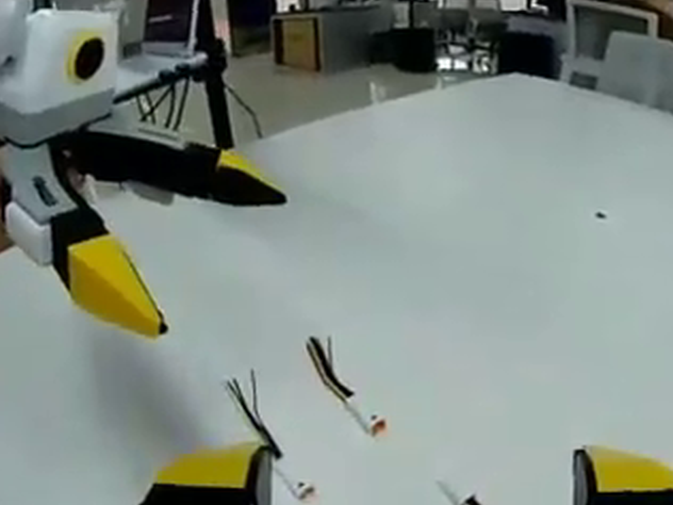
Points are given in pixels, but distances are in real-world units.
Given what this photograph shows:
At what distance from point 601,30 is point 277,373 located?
2003 millimetres

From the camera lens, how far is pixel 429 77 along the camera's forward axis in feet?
13.101

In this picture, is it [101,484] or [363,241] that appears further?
[363,241]

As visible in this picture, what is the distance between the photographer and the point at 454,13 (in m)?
4.371

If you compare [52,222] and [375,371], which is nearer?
[52,222]

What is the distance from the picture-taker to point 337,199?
0.502m

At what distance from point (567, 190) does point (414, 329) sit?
29.3cm

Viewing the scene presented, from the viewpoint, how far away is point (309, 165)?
0.598 metres

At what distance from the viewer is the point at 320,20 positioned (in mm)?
4182

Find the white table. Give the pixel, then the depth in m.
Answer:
[631,250], 0.361 m

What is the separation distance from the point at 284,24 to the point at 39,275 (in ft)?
15.749

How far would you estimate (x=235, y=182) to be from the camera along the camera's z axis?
0.853 ft

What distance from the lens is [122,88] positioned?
21.52 inches

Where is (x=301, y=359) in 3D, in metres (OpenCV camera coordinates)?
(-0.025, 0.073, 0.304)

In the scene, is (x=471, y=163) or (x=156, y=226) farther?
(x=471, y=163)

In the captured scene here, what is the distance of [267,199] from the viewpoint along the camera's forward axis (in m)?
0.267

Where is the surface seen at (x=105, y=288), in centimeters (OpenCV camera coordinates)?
(-9.1, 1.4, 16.1)

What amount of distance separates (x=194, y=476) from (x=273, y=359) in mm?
217
